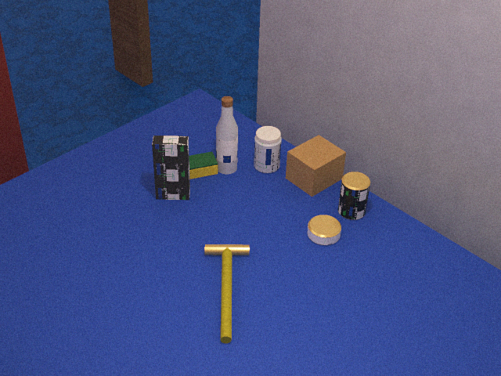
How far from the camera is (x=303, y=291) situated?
5.895 feet

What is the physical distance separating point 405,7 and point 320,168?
1.670ft

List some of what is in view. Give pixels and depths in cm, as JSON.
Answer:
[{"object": "jar", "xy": [267, 150], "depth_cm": 207.9}, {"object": "sponge", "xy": [203, 165], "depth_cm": 209.4}]

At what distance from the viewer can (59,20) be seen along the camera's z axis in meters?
4.531

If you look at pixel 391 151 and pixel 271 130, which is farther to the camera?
pixel 391 151

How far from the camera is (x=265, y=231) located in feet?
6.411

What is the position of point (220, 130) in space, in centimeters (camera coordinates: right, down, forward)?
(-8.1, -15.6, 204.4)

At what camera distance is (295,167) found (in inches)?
81.26

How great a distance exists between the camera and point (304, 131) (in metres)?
2.626

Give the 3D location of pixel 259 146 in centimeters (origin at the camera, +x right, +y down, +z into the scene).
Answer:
(2.5, -11.5, 208.1)

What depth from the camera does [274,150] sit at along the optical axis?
2.086 m

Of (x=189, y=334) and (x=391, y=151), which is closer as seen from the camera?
(x=189, y=334)

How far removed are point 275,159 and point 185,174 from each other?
275mm

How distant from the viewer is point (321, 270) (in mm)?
1852

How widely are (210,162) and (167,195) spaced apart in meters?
0.161

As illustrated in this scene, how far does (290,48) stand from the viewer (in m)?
2.492

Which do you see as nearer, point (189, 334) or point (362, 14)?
point (189, 334)

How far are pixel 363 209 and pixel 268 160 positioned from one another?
0.306 meters
